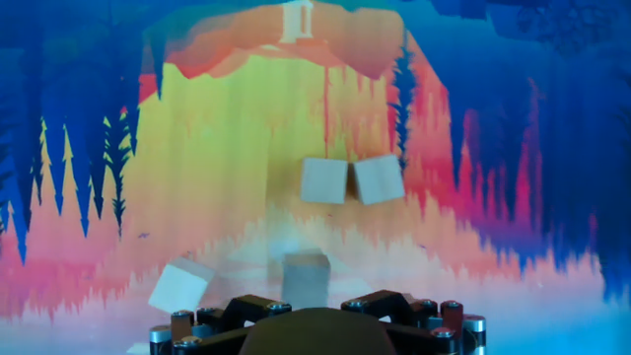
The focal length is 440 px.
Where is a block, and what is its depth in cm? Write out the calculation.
Location: (187, 276)
Edges: (169, 313), (194, 261)
Apparent span = √((194 - 169)² + (313 - 261)²) = 58 px
Actual span ≈ 4.3 cm
Depth = focal length · actual span / apparent span = 440 · 4.3 / 58 = 32.6 cm
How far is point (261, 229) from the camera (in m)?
0.378
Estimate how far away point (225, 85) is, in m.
0.361
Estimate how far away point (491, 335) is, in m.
0.414
